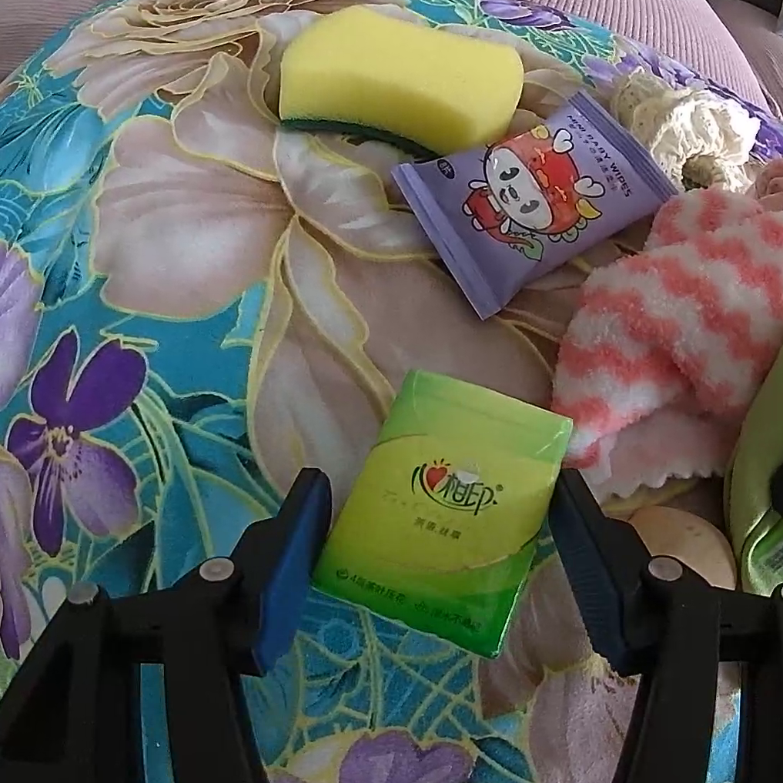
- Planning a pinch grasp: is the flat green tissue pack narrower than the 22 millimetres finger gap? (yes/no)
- no
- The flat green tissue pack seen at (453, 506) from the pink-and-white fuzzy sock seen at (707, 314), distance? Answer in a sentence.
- From the flat green tissue pack to the pink-and-white fuzzy sock it is 85 millimetres.
